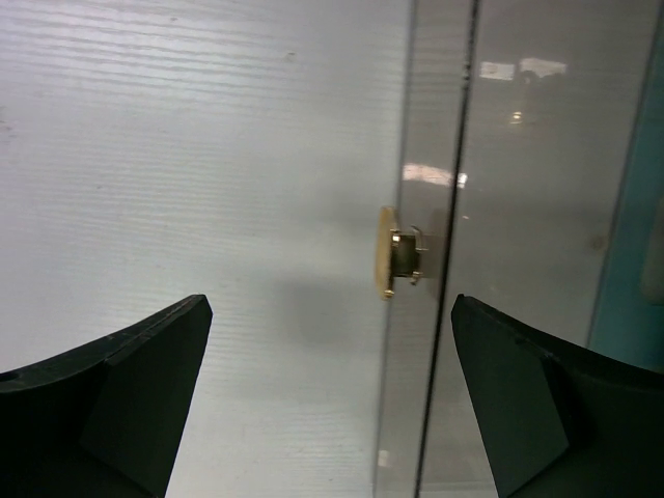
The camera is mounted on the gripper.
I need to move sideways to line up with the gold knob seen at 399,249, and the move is 3.5 cm right.
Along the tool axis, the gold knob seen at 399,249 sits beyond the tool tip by 5.0 cm.
